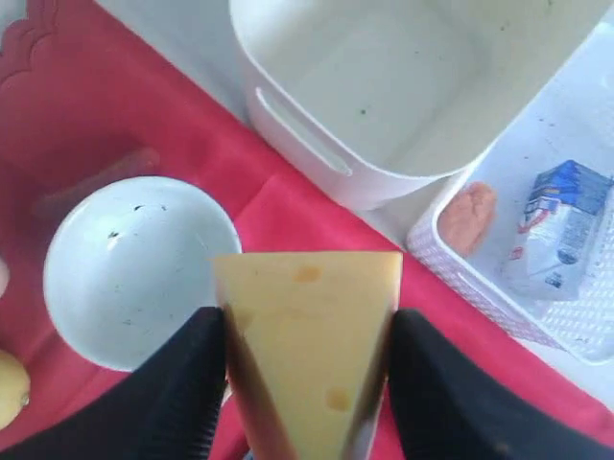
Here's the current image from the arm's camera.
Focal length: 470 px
depth reading for the yellow cheese wedge located at (x=307, y=288) (inches): 4
distance camera to the pinkish sausage located at (x=467, y=218) (inches): 15
the spot at (x=440, y=206) observed depth (inches): 12
nearer to lens (the spot at (x=243, y=330) / the spot at (x=533, y=211)): spot at (x=243, y=330)
the spot at (x=153, y=183)-the spot at (x=335, y=316) closer to camera: spot at (x=335, y=316)
the yellow cheese wedge located at (x=307, y=288) / the pinkish sausage located at (x=467, y=218) distance (inches): 12
depth to the spot at (x=598, y=406) (inches): 15
